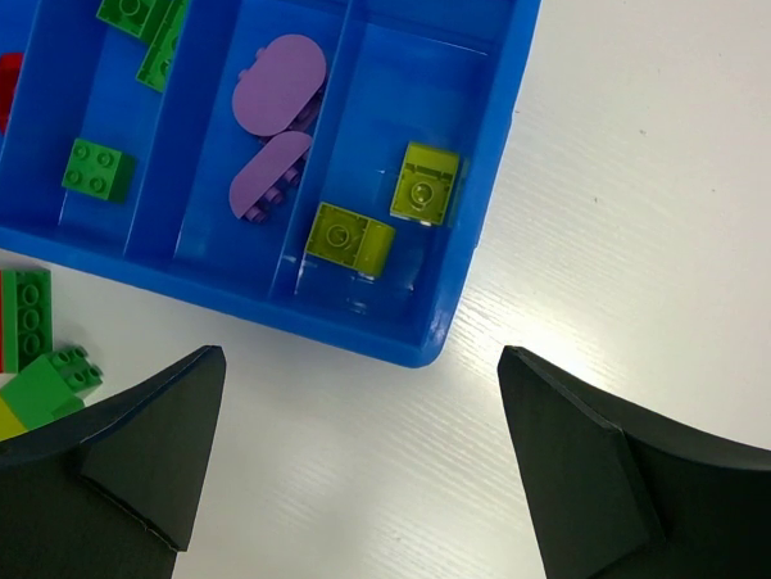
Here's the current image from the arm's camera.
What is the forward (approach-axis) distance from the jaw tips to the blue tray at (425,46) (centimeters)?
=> 23.8 centimeters
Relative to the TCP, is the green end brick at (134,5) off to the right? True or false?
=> false
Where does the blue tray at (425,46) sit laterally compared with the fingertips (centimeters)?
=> right 4.0 centimeters
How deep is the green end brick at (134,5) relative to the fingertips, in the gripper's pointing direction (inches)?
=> 9.9 inches
